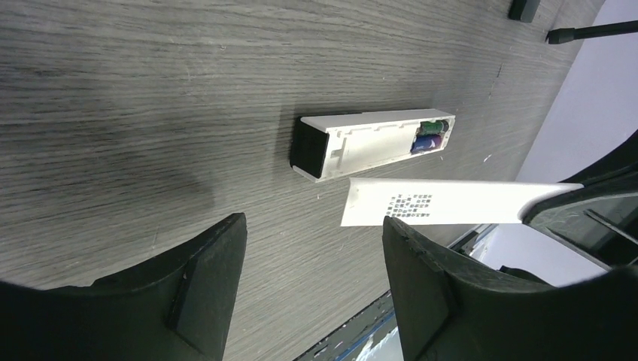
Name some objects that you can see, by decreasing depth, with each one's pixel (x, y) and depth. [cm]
- black rod: [557, 36]; 40.0 cm
- green battery: [438, 126]; 24.0 cm
- blue battery: [421, 144]; 23.2 cm
- white plastic box: [323, 148]; 16.0 cm

